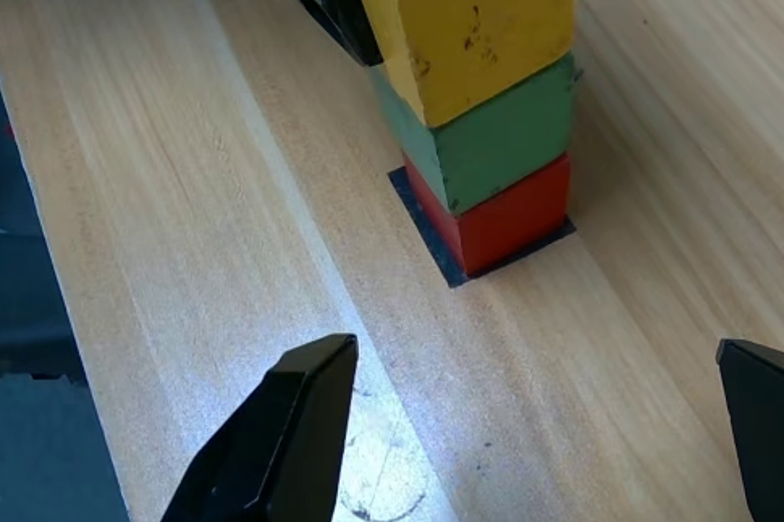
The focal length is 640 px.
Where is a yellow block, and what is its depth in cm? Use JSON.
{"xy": [469, 16], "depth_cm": 13.0}
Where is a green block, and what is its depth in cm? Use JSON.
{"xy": [513, 134], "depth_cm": 16.8}
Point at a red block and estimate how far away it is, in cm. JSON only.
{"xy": [522, 214], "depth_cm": 20.5}
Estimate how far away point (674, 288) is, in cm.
21.6
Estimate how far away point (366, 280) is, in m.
0.22
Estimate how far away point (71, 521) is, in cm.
94.6
